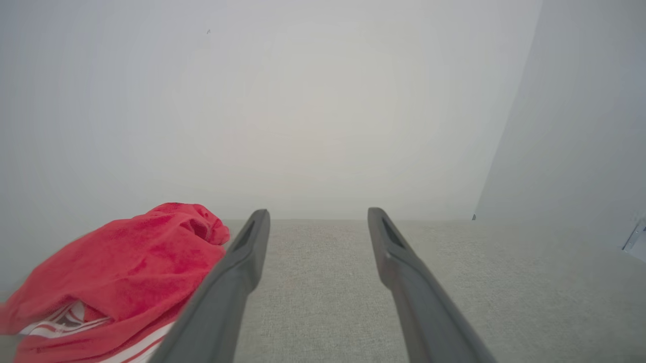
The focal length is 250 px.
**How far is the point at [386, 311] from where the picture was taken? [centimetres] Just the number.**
26.6

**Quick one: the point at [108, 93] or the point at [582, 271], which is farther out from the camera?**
point at [108, 93]

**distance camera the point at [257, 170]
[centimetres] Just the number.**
59.5

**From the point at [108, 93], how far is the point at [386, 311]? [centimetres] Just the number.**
61.8

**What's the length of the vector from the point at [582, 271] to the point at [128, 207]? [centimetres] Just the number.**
87.5

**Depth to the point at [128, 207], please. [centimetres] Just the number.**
58.1

